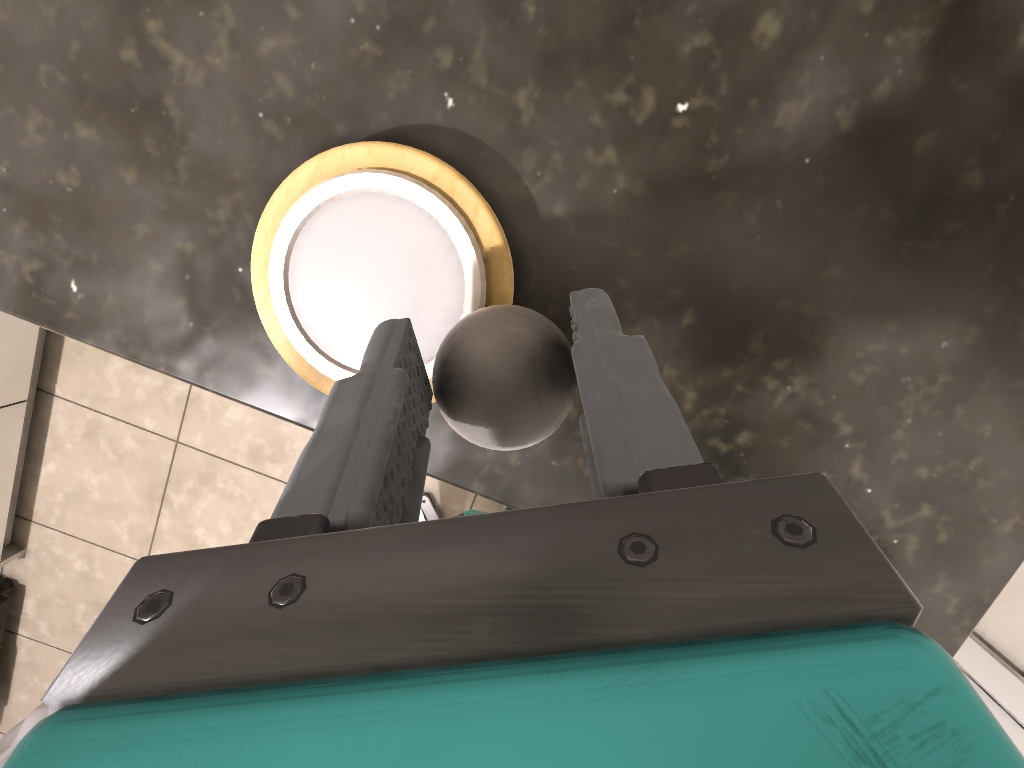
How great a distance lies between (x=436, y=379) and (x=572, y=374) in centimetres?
4.1

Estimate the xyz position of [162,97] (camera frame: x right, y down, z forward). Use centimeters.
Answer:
(-13.9, -11.4, 20.3)

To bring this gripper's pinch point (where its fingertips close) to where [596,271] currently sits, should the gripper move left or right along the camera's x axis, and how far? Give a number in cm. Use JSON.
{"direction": "right", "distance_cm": 3.9}

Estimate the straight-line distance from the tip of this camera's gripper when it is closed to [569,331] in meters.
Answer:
0.07

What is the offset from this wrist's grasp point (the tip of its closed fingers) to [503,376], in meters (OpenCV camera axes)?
(0.002, 0.009, -0.010)

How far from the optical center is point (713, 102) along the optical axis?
195 millimetres

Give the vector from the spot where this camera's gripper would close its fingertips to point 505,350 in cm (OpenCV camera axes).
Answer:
(0.3, 0.2, -1.0)

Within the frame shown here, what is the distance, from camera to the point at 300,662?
0.182 feet

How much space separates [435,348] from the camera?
19.3 centimetres

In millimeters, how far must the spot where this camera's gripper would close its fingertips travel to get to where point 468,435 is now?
29

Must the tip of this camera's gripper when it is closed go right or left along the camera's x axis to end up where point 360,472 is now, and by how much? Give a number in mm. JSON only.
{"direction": "left", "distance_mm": 24}

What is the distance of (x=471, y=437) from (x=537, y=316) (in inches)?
1.64

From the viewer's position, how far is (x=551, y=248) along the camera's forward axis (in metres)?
0.21

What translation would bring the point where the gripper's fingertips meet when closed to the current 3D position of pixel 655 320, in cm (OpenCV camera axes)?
(6.5, -1.5, 6.2)

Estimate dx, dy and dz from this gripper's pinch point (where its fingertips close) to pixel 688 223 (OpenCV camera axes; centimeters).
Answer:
(7.5, -5.3, 5.2)

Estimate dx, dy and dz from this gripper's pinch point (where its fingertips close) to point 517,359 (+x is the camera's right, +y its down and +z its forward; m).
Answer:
(0.006, 0.005, -0.010)

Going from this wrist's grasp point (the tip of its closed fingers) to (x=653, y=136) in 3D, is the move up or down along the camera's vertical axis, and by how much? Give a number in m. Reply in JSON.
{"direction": "up", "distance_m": 0.085}

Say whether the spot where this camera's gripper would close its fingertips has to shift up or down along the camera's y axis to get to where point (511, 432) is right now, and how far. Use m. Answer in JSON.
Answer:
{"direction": "down", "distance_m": 0.026}

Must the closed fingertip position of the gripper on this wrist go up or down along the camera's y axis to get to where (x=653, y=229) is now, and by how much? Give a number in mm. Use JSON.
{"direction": "up", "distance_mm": 51}

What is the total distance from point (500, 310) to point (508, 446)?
0.04 meters
